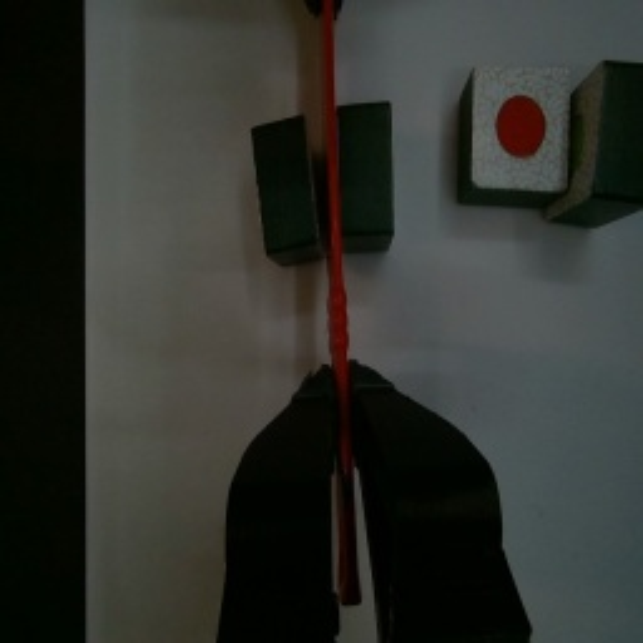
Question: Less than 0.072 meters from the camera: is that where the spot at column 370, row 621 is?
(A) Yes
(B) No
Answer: (B)

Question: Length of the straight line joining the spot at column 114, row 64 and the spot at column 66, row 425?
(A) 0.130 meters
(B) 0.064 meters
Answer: (A)

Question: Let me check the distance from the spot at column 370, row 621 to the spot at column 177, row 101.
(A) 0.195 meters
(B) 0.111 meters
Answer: (A)

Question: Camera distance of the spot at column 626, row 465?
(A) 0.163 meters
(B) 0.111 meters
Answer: (A)

